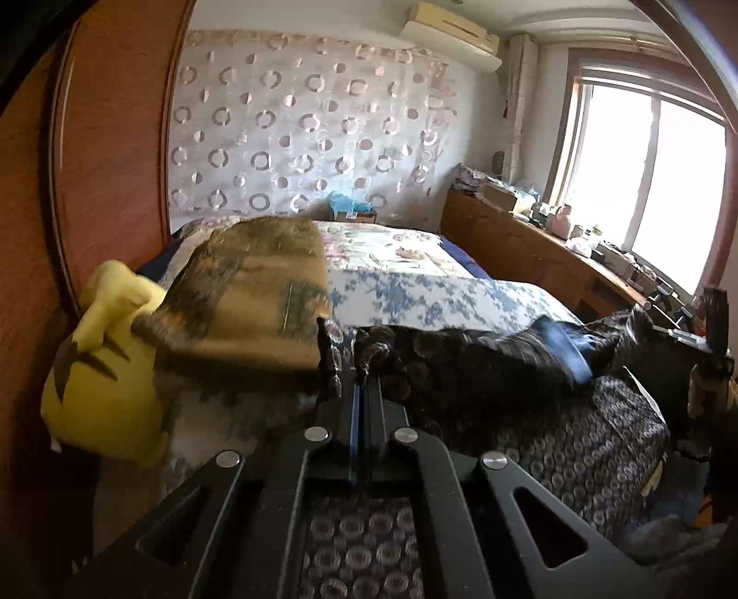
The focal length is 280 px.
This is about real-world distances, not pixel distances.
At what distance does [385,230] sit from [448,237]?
42.64 inches

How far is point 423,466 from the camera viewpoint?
2.50 inches

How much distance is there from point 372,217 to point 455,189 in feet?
2.918

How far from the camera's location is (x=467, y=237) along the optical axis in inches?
85.87

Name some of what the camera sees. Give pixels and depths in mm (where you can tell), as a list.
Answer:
- brownish folded blanket [258,285]: 294 mm
- cluttered wooden counter [544,243]: 1510 mm
- yellow plush toy [101,369]
- garment [484,364]

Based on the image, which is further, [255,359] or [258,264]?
[258,264]

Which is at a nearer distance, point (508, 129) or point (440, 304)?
point (440, 304)

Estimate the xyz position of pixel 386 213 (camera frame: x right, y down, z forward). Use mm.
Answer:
(205, -812, 2317)

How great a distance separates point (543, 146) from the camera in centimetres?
171.0

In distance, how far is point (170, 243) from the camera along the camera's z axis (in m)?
1.091

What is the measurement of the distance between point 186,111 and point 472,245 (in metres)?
2.479

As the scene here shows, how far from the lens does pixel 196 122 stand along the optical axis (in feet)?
4.901

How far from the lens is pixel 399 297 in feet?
1.430

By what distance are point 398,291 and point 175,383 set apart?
33.9 centimetres

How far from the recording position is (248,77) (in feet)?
4.621

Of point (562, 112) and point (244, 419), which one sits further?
point (562, 112)

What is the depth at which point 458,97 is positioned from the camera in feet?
6.050

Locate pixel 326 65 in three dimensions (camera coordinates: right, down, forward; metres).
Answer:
(-0.257, -1.781, 1.502)
